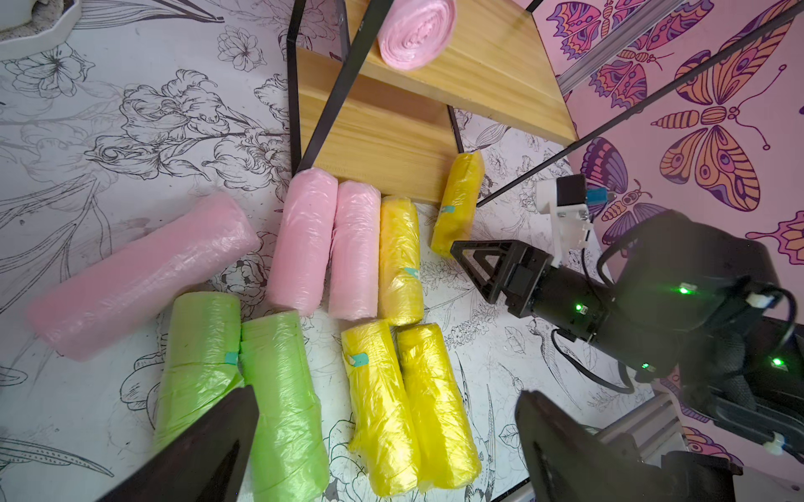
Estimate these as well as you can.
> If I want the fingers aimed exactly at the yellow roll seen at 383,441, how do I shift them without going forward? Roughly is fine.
left by 5 mm and down by 170 mm
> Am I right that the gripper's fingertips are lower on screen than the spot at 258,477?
nope
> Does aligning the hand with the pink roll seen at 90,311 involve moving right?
nope
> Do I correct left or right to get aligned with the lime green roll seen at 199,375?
left
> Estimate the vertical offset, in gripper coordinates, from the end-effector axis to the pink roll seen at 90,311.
down by 32 mm
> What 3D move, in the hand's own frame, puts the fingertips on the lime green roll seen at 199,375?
left by 132 mm, down by 76 mm and forward by 75 mm
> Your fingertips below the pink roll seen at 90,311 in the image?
yep
